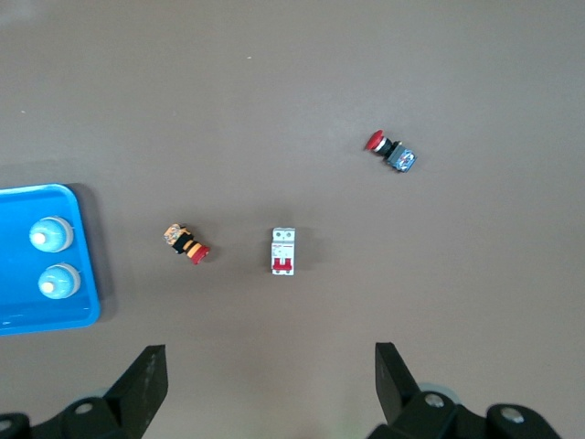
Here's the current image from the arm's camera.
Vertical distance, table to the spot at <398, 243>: 0 mm
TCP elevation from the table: 471 mm
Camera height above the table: 622 mm
